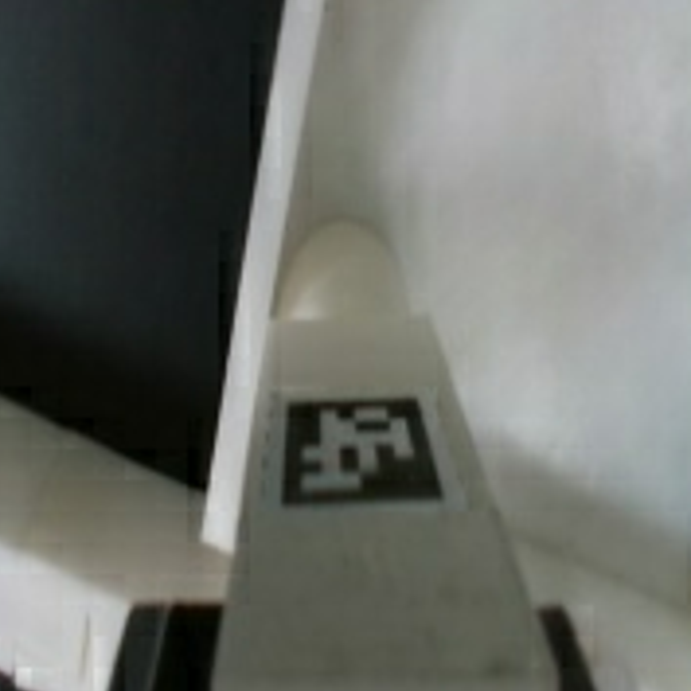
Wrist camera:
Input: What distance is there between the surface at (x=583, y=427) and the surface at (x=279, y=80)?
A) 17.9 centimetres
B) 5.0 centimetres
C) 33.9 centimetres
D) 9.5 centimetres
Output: D
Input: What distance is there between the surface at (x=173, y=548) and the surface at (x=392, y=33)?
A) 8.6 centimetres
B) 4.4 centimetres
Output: A
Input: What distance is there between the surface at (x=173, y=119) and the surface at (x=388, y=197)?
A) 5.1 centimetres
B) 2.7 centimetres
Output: A
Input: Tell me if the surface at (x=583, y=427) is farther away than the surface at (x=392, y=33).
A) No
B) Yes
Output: B
